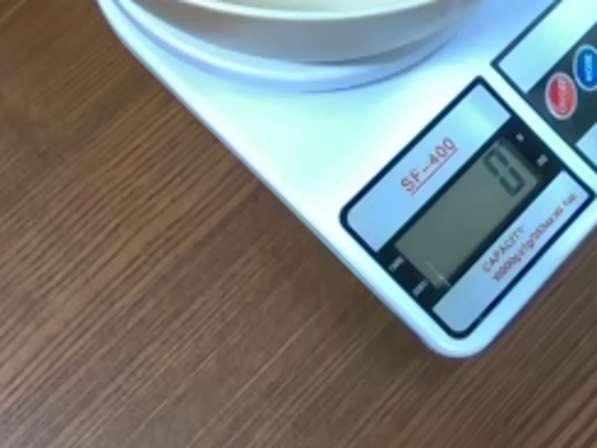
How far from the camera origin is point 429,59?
0.26 meters

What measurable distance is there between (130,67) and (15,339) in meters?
0.10

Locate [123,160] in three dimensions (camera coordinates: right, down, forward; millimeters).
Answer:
(-59, -22, 278)

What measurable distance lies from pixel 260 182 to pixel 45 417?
10.1 centimetres

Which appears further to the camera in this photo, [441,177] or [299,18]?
[441,177]

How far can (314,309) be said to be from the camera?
0.871 feet

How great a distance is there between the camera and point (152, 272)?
27.0 cm

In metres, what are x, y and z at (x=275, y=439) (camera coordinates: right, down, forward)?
(-0.007, 0.068, 0.258)

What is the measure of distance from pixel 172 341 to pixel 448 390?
3.60 inches

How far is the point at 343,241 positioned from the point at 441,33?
0.07 m

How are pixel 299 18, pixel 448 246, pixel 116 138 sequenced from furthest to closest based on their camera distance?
1. pixel 116 138
2. pixel 448 246
3. pixel 299 18

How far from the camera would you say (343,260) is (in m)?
0.25

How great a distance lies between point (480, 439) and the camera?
256mm

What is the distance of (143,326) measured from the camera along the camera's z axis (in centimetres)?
26.6

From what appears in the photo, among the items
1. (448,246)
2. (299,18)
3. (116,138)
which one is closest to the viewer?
(299,18)

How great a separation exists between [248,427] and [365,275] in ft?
0.20

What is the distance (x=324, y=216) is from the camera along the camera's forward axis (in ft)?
0.81

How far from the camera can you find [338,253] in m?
0.25

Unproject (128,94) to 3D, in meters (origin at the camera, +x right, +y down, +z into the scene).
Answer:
(-0.058, -0.045, 0.283)

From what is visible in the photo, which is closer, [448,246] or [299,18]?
[299,18]

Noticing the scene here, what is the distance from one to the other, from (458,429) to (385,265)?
6.0 centimetres

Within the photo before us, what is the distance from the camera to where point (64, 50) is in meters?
0.29

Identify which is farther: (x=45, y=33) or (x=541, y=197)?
(x=45, y=33)
